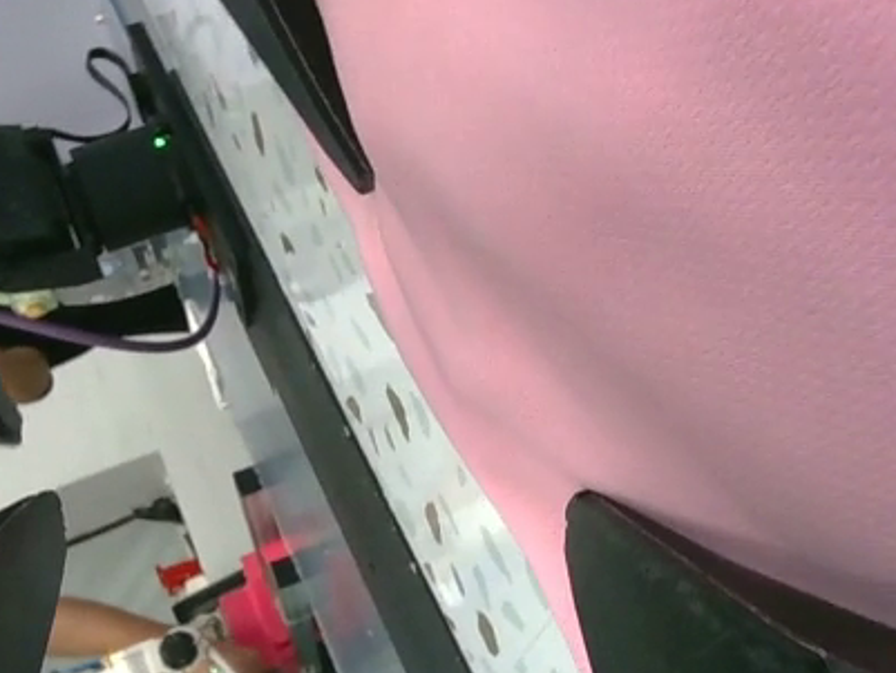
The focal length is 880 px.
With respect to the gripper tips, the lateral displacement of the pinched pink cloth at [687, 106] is 0.040 meters to the right.
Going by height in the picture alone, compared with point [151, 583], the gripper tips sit higher.
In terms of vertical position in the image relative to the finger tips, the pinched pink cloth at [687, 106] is further up.
